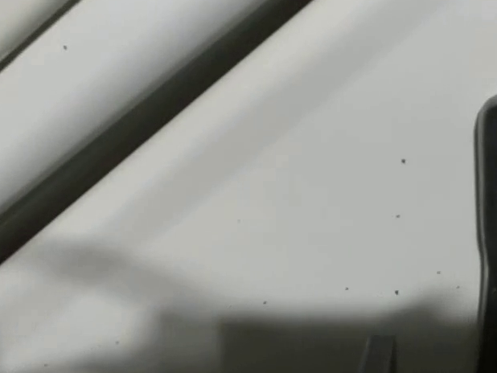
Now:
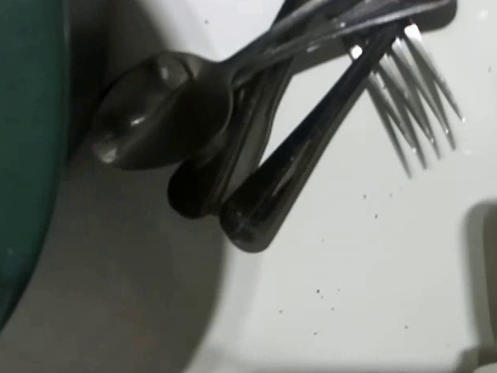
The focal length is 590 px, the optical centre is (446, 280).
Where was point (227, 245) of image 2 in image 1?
out of view
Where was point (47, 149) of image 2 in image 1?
out of view
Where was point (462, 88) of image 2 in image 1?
out of view
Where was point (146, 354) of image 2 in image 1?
out of view
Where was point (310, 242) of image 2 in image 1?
out of view
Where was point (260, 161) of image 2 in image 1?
out of view
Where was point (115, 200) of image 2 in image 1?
out of view
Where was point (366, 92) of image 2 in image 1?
out of view
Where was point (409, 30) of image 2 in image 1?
out of view
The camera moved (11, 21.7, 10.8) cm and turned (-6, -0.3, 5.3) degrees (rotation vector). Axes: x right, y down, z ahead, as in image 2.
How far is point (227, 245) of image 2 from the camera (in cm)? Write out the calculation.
In image 1: out of view, so can't triangulate
Estimated depth ≈ 23.5 cm
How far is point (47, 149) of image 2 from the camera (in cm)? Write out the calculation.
In image 1: out of view, so can't triangulate
Estimated depth ≈ 10.3 cm
